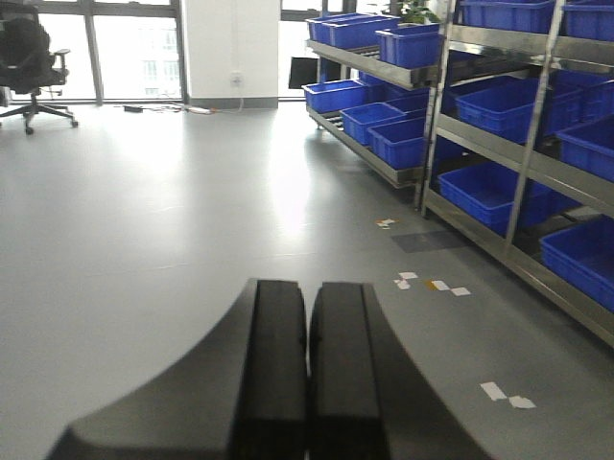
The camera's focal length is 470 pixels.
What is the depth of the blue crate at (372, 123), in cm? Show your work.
Real size ≈ 41.1 cm
Edges: (343, 130), (404, 116)
Size in the image = sqrt((404 - 343)^2 + (130 - 116)^2) = 63 px
Depth = focal length * real size / size in the image = 470 * 41.1 / 63 = 306.6 cm
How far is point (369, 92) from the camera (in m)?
3.824
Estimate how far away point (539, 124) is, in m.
1.722
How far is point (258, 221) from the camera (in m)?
2.411
